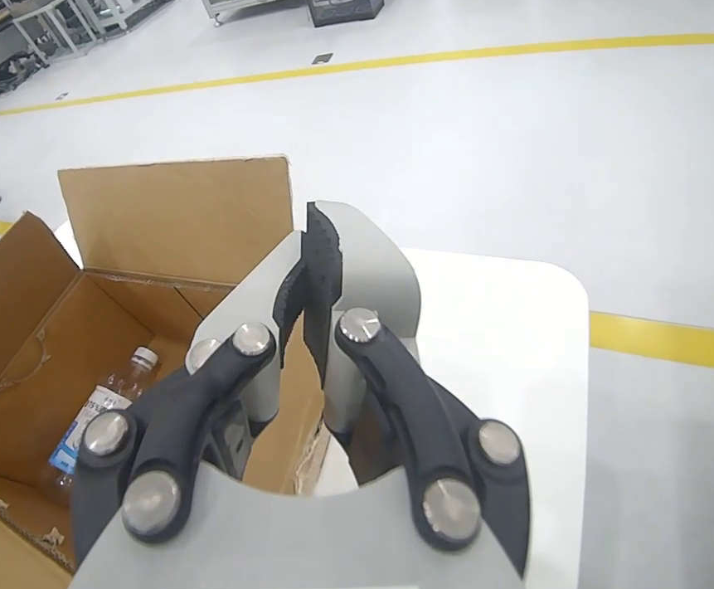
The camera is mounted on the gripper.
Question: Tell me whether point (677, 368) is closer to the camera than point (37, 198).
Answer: yep

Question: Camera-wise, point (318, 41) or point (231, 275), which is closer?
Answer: point (231, 275)

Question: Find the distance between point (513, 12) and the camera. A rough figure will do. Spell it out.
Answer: two hundred six centimetres

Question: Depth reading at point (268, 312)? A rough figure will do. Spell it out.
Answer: ten centimetres

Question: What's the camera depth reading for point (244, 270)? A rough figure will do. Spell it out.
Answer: thirty-six centimetres

